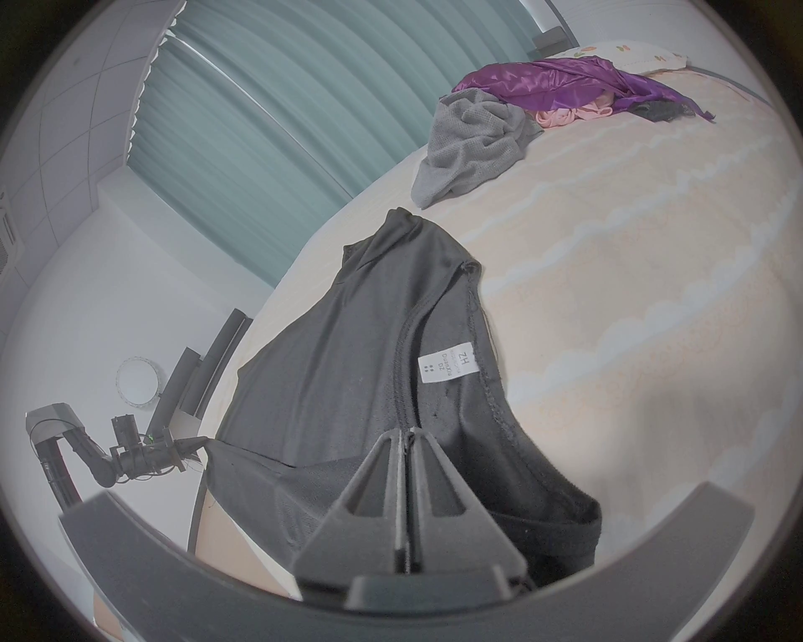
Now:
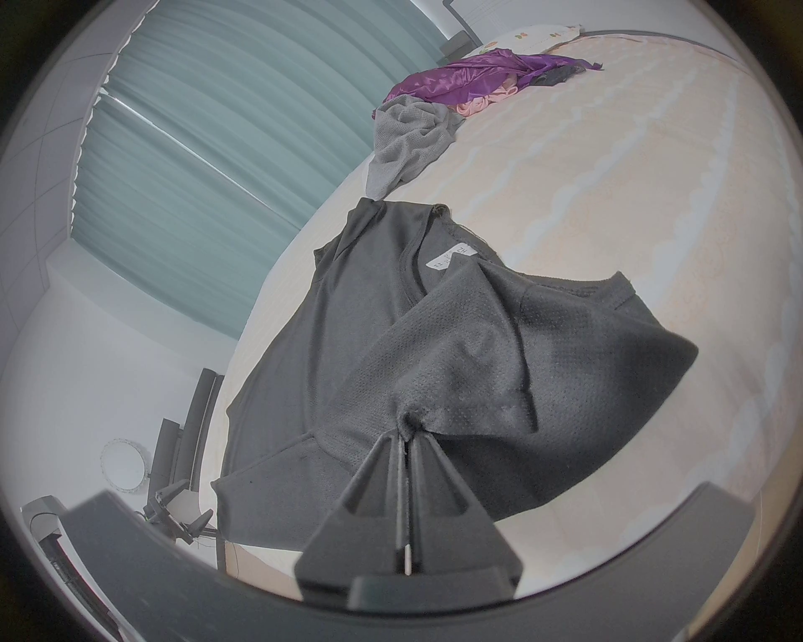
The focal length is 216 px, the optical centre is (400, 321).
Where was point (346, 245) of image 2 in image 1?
[371, 257]
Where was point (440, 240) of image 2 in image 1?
[455, 313]
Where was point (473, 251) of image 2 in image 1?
[475, 366]
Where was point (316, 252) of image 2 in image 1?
[347, 248]
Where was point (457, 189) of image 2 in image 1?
[502, 240]
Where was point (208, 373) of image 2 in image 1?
[238, 314]
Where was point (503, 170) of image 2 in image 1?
[564, 238]
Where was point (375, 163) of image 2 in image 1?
[426, 164]
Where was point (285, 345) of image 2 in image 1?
[295, 339]
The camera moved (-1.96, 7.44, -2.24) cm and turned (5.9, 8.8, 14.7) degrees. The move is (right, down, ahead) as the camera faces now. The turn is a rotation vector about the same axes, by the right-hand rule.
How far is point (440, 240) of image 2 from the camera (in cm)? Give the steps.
In image 1: (455, 313)
Lens distortion: small
Without the rotation = (455, 313) rotated by (-5.9, -8.8, -14.7) degrees = (420, 326)
Parallax in y = 326 − 240 = 86 px
Pixels from centre = 326 − 321 = 5 px
Depth = (focal length × move down − pixels from centre × move ahead) ÷ parallax = (216 × 7.44 − 5 × (-2.24)) ÷ 86 = (1607.04 − (-11.2)) ÷ 86 = 1618.24 ÷ 86 = 18.8 cm
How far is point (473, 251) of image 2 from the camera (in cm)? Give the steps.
In image 1: (475, 366)
Lens distortion: small
Without the rotation = (475, 366) rotated by (-5.9, -8.8, -14.7) degrees = (452, 371)
Parallax in y = 371 − 251 = 120 px
Pixels from centre = 371 − 321 = 50 px
Depth = (focal length × move down − pixels from centre × move ahead) ÷ parallax = (216 × 7.44 − 50 × (-2.24)) ÷ 120 = (1607.04 − (-112)) ÷ 120 = 1719.04 ÷ 120 = 14.3 cm
